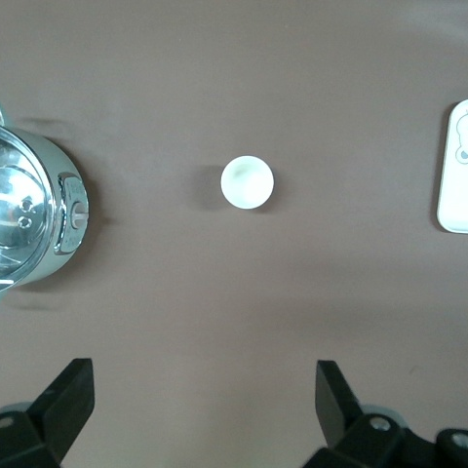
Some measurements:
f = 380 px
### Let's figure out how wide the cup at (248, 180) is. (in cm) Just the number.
7.6

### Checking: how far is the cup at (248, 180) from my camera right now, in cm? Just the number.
56.6

